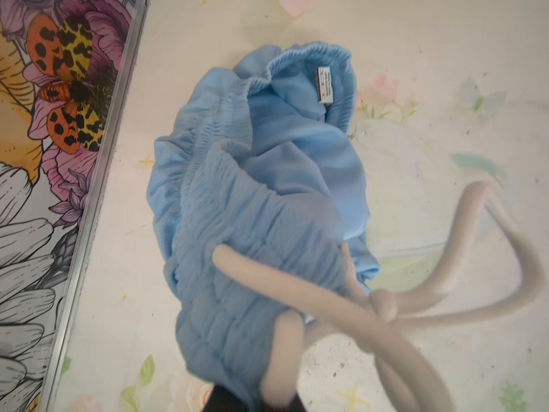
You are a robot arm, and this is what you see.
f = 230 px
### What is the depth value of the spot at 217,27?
27.8 cm

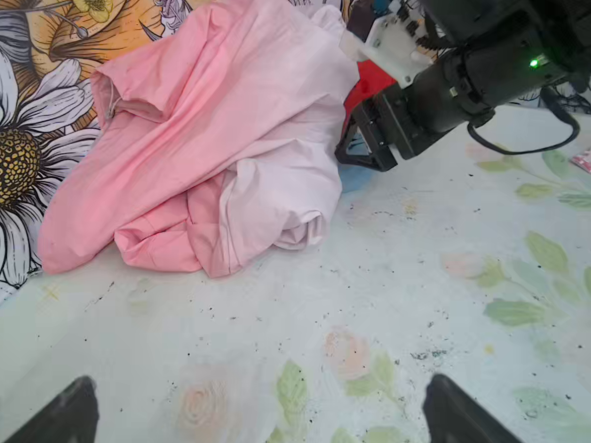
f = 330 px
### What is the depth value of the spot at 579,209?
41.7 cm

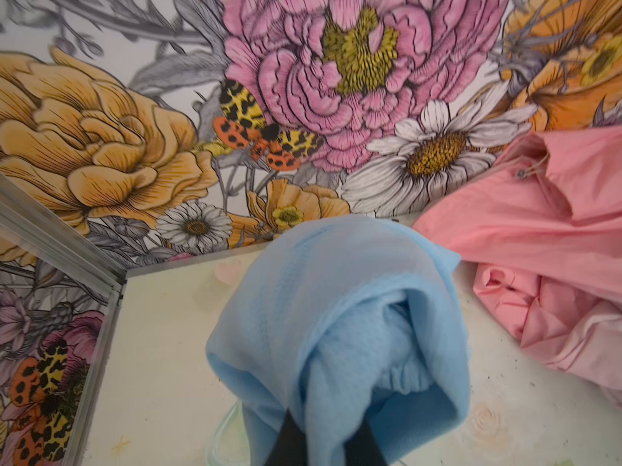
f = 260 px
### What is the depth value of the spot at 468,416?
35.1 cm

